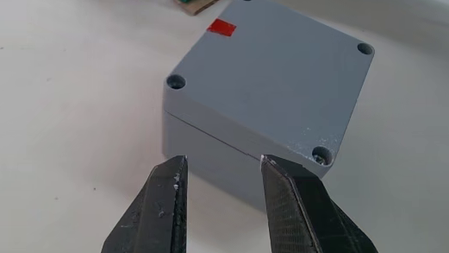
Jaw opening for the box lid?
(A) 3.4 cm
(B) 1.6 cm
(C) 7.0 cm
C
